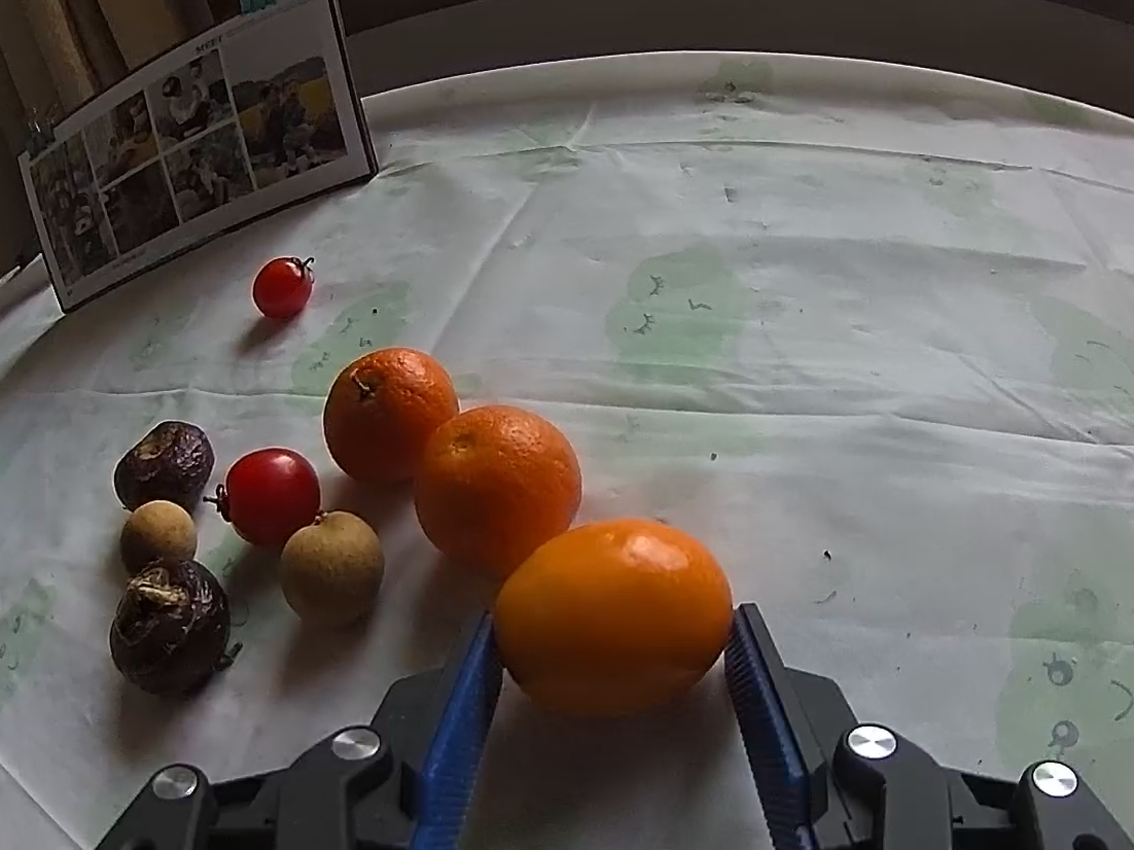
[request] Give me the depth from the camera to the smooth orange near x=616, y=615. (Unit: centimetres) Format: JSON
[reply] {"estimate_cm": 10.4}
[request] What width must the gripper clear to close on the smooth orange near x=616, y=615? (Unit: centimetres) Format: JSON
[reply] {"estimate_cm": 4.3}
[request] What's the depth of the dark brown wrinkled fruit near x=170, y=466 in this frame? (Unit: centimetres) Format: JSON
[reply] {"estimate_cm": 16.9}
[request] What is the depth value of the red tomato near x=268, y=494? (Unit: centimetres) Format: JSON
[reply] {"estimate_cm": 15.4}
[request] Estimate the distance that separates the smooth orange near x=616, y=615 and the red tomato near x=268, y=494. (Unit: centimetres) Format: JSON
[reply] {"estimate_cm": 10.8}
